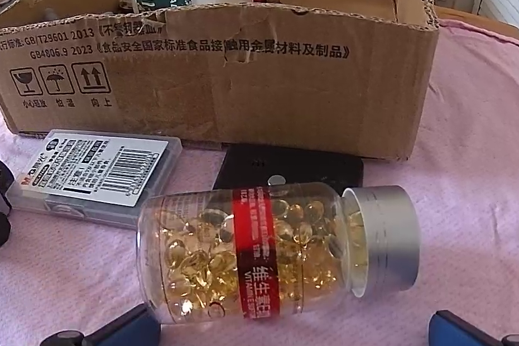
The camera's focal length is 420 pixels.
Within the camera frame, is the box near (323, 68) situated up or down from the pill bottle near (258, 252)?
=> Up
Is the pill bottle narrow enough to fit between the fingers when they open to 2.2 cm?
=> No
